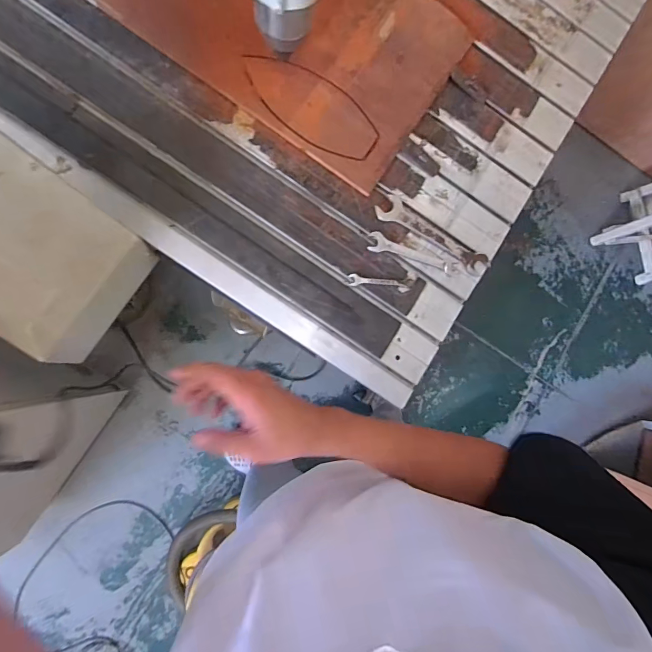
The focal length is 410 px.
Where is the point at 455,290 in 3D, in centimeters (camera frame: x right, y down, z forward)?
(26.3, -7.1, 82.3)

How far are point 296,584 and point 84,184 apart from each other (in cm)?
72.6

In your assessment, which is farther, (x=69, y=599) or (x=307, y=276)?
(x=69, y=599)

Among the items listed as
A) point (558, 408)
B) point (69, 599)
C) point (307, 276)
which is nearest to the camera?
point (307, 276)

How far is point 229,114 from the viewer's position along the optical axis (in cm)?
79.4

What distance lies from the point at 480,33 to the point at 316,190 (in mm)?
529

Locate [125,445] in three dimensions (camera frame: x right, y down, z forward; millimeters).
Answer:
(-685, 408, 1387)

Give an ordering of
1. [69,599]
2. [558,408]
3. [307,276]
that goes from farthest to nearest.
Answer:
[558,408] > [69,599] > [307,276]

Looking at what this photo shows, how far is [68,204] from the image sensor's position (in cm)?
61.7

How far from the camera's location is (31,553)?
50.44 inches

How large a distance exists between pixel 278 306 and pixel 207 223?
0.672 feet

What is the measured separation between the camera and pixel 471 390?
5.190 feet

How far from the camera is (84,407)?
133.9cm

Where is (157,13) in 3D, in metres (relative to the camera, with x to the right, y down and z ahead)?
(-0.317, -0.588, 0.764)

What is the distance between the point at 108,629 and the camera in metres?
1.331

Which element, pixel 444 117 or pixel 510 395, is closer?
pixel 444 117

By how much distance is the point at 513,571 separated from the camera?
10.14 inches

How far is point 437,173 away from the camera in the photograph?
0.845 meters

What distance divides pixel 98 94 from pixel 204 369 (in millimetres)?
694

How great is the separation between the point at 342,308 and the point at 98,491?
113.5 centimetres

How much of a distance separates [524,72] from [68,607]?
201.0cm

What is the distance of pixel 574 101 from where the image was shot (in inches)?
35.11
